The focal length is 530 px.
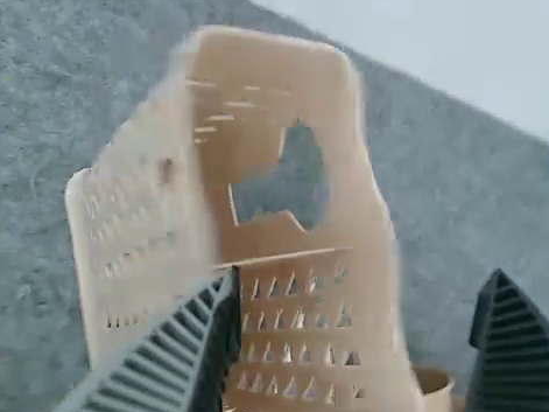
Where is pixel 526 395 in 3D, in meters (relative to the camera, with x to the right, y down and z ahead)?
(0.043, 0.032, 0.087)

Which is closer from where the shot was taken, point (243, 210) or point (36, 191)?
point (36, 191)

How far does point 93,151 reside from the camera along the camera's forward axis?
0.311 meters

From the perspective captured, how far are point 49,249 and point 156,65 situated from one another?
136 mm

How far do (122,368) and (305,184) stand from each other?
0.286 metres

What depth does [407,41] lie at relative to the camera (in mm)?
423

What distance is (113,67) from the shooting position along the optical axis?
1.091 feet

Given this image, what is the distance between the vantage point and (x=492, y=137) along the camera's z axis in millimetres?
492

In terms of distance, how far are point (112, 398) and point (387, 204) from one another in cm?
33.5

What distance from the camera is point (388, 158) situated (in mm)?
419

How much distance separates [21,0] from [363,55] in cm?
25.1

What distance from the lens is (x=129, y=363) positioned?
0.096 meters

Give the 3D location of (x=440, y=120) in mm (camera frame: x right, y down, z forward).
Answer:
(147, -75, 463)

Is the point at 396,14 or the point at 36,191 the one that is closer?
the point at 36,191

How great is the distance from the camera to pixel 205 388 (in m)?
0.097

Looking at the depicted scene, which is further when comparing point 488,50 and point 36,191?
point 488,50

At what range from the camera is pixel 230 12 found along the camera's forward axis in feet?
1.265

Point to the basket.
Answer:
[217,149]
